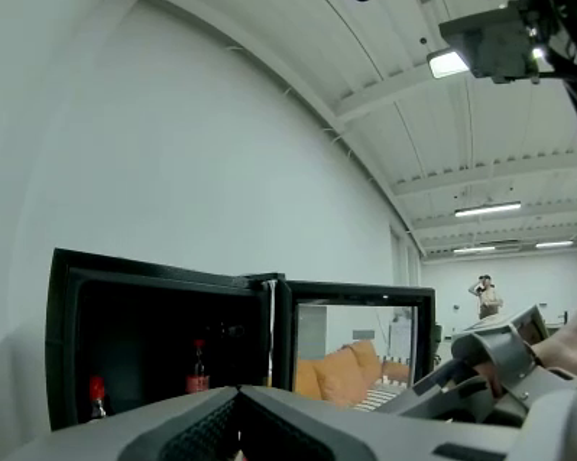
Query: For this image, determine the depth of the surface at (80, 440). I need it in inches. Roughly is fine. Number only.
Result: 1
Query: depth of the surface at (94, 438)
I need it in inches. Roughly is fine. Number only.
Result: 1
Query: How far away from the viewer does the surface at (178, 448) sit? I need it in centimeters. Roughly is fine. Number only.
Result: 4
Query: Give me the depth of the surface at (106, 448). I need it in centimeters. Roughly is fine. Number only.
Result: 3
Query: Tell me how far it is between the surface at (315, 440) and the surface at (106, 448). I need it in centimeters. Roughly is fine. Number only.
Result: 6
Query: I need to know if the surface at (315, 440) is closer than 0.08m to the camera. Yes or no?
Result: yes
